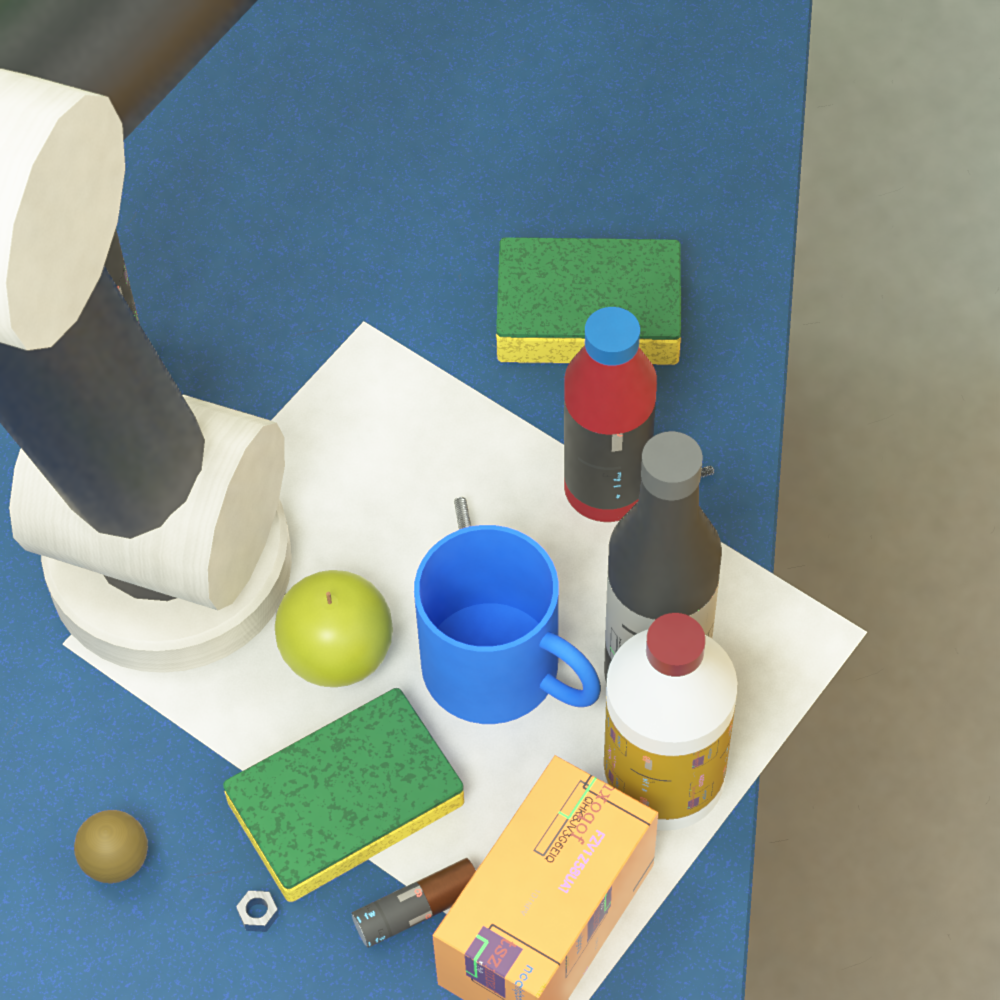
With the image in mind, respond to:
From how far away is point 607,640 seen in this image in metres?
1.417

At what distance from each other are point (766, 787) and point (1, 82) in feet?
4.725

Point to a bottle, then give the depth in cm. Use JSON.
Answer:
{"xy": [670, 720], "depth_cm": 131.0}

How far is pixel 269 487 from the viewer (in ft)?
4.724

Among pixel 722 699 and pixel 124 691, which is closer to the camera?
pixel 722 699

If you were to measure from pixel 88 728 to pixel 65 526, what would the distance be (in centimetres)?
13.3

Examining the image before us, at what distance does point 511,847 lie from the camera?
1.330m

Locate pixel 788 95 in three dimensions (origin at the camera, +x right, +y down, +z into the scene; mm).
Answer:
(191, -267, 1681)

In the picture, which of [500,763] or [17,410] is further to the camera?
[500,763]

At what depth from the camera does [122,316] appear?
1.197m

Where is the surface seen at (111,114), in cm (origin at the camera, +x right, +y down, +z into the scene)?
(-16.1, -16.0, 105.7)

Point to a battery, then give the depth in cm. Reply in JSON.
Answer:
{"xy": [412, 903], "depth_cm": 137.1}

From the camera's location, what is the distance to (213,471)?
1367 millimetres

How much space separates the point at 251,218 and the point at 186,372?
124 millimetres

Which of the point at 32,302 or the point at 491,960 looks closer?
the point at 32,302

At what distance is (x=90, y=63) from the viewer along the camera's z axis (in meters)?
1.077

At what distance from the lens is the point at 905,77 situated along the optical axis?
9.028ft

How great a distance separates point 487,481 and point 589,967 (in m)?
0.312

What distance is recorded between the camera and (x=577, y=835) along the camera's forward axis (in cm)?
133.3
